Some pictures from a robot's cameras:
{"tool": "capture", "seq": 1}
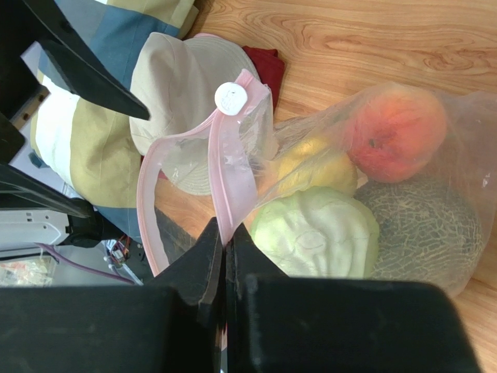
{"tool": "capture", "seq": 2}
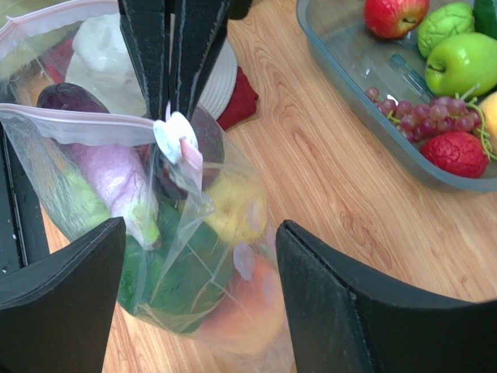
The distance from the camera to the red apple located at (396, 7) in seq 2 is 52.4 cm.
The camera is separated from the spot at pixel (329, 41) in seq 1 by 44.9 cm.
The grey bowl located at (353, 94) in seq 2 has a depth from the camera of 48.2 cm.
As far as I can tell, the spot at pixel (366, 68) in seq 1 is 41.9 cm from the camera.
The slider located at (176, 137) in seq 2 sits 12.8 cm from the camera.
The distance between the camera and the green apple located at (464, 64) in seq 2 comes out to 47.2 cm.
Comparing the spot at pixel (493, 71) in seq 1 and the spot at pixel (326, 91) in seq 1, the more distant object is the spot at pixel (326, 91) in seq 1.
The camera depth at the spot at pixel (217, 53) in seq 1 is 50.7 cm.
